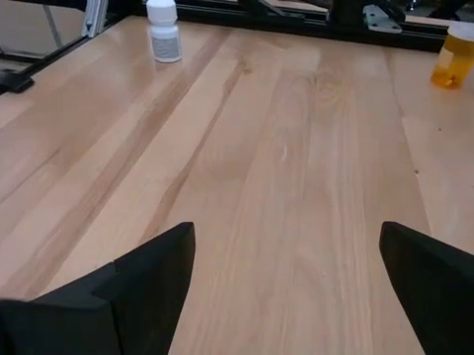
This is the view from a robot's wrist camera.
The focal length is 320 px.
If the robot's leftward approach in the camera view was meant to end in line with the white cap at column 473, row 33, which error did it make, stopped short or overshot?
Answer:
overshot
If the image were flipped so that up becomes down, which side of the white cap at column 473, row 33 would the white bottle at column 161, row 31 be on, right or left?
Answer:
left
